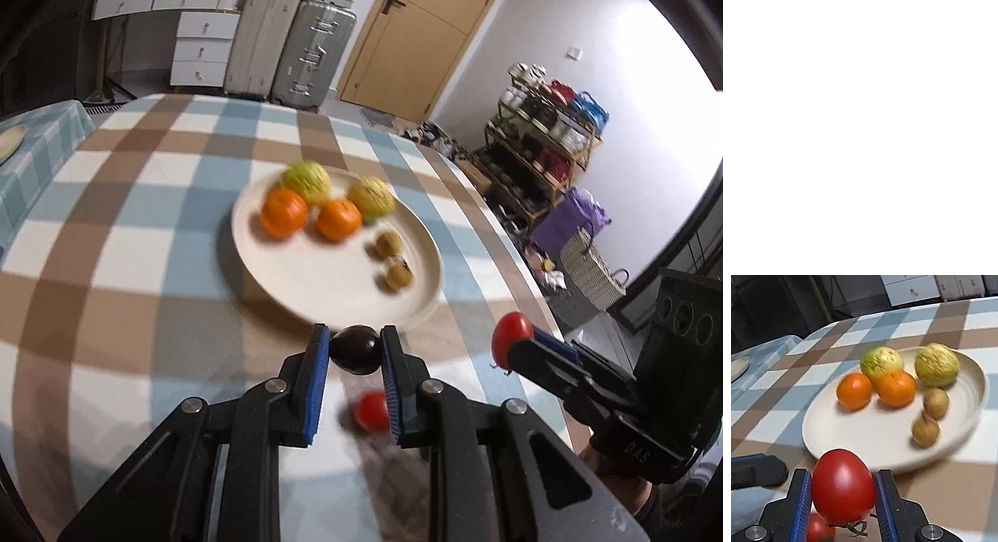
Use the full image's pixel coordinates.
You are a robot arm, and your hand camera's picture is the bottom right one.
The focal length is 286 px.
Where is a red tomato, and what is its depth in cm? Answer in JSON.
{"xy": [843, 486], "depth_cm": 11.5}
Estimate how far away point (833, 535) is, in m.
0.201
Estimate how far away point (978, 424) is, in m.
0.240
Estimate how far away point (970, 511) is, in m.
0.178
